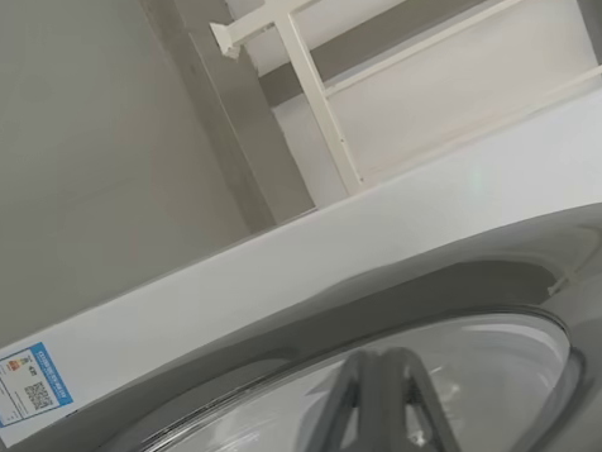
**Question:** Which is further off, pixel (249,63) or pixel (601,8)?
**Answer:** pixel (249,63)

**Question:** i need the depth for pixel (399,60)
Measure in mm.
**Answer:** 1252 mm

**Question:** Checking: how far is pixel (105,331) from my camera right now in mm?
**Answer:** 526 mm

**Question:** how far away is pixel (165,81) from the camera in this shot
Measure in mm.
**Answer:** 1366 mm

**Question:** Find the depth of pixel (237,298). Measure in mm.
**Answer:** 473 mm

